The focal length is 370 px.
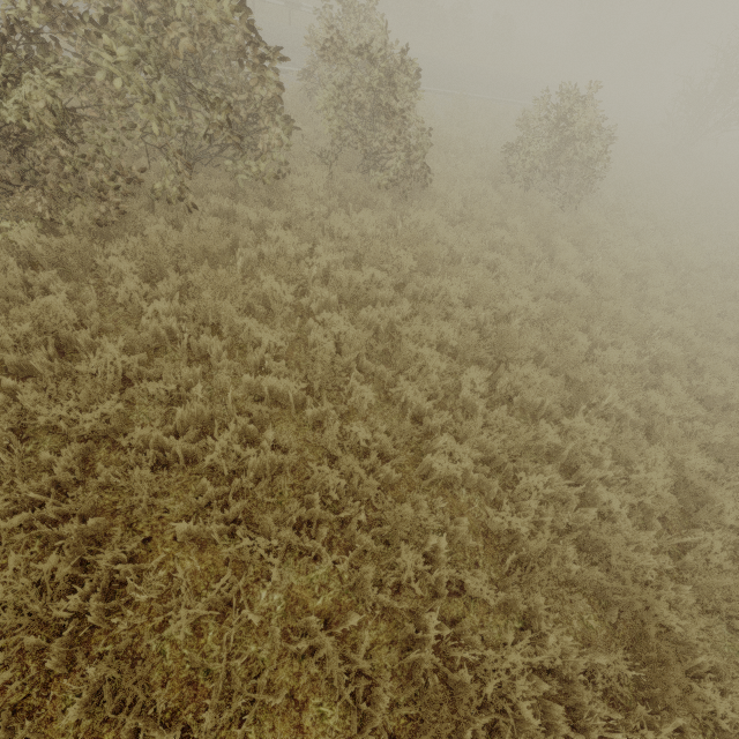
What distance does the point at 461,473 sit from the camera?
416 centimetres

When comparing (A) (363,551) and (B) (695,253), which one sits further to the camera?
(B) (695,253)

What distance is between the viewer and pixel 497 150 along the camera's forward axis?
541 inches

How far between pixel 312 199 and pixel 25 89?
4387 mm

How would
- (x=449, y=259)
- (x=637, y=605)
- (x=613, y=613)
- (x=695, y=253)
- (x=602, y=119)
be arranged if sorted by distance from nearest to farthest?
(x=637, y=605) < (x=613, y=613) < (x=449, y=259) < (x=695, y=253) < (x=602, y=119)

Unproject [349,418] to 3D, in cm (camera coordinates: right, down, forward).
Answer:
(-26, 64, 481)

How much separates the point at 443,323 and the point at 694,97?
2691cm

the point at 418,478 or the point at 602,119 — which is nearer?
the point at 418,478

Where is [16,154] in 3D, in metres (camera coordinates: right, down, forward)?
(-4.75, -2.90, 4.98)

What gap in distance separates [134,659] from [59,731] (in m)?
0.51

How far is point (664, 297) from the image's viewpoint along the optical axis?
8.36 metres

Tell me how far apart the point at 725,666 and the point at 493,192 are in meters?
10.3

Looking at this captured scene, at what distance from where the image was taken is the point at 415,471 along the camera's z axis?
4.39 m

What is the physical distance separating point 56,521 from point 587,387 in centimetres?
677

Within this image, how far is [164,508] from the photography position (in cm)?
360

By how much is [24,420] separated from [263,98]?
593 centimetres

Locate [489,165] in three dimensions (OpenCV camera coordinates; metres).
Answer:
(3.88, -6.61, 11.98)

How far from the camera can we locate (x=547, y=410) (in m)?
5.68

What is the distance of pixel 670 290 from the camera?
28.9 ft

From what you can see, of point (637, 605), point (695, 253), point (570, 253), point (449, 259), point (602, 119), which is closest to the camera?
point (637, 605)

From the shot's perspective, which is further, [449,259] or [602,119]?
[602,119]

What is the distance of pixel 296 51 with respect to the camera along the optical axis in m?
15.0

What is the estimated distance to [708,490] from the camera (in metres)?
5.20
